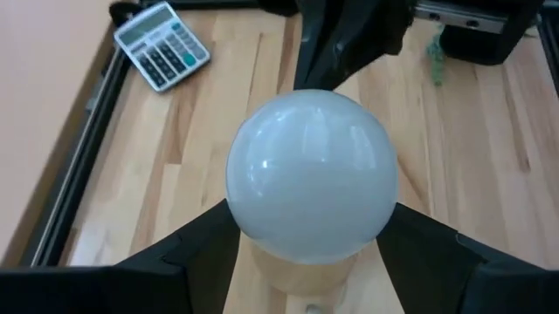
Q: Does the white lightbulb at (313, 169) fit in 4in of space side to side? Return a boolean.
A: True
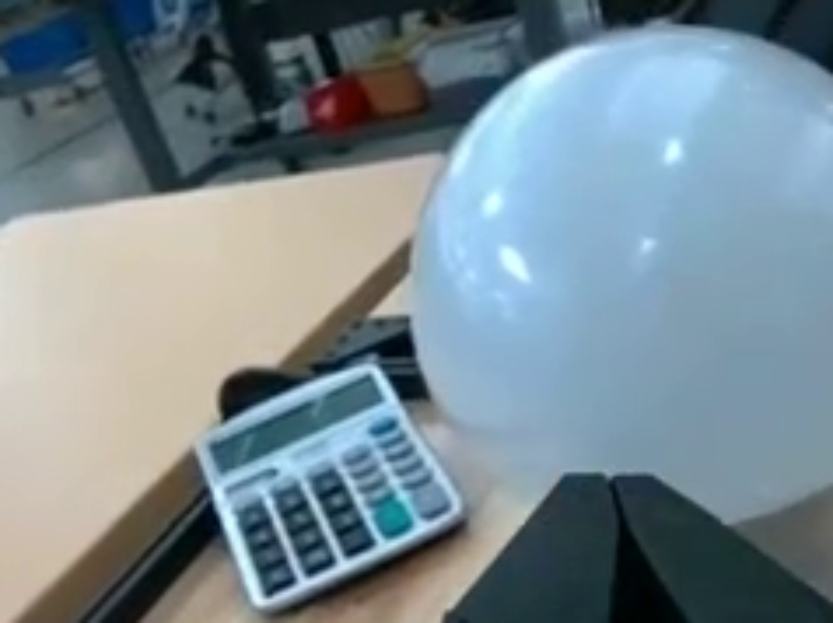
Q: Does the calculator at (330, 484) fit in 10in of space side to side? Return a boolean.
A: True
